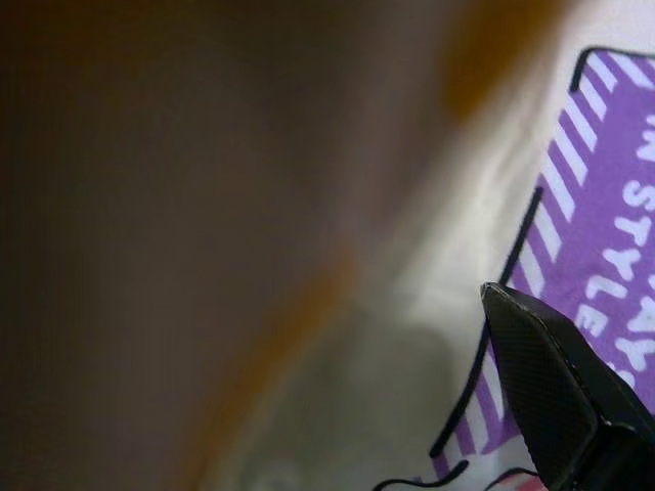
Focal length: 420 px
Prompt: What's the camera depth reading for the point at (235, 472)?
Response: 108 millimeters.

Prompt: Give the depth of the point at (627, 257) relative to the camera.
Response: 117 millimeters.

Prompt: Find the real distance, not the image one, between the point at (627, 257) and the point at (571, 391).
Response: 65 millimeters.

Prompt: What's the spatial distance between the point at (42, 63) and the point at (235, 472)?
Response: 116 millimeters.

Prompt: What's the straight distance from the point at (452, 255) over to the point at (451, 407)?
Response: 41 millimeters.

